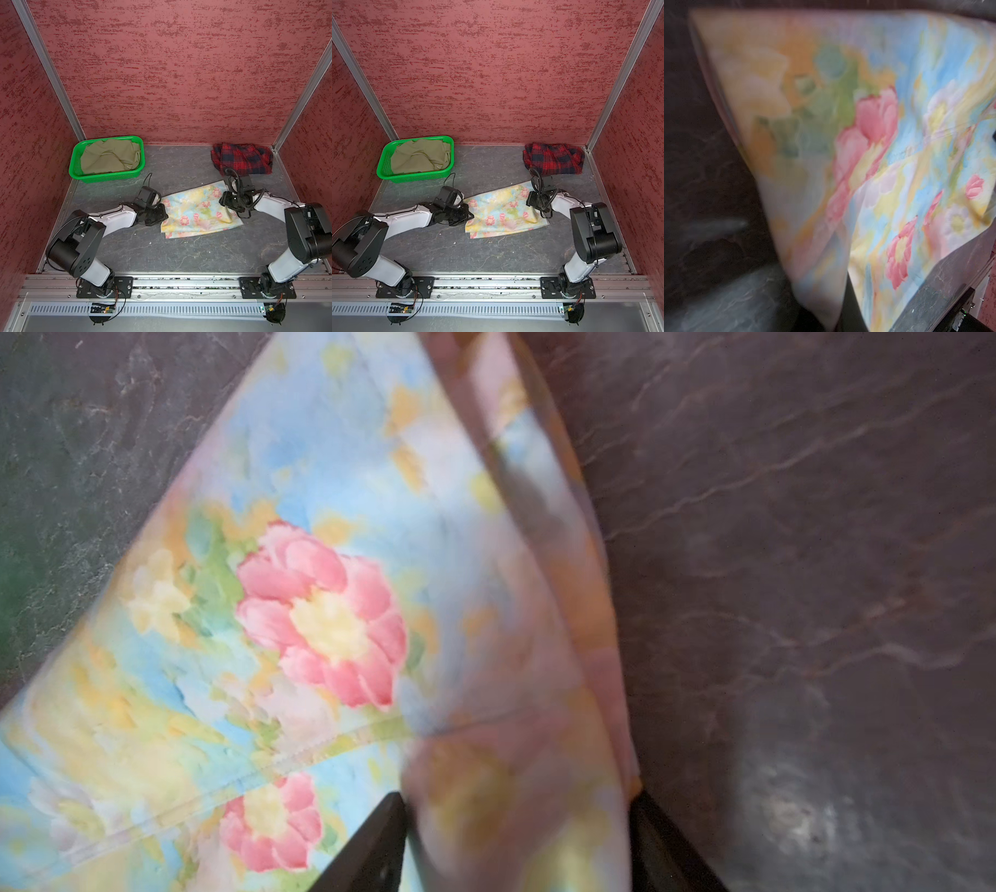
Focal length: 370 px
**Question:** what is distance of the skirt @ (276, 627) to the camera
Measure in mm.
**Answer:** About 102mm from the camera.

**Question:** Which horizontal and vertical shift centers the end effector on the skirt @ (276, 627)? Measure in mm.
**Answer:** Jog 63mm to the left and 36mm up.

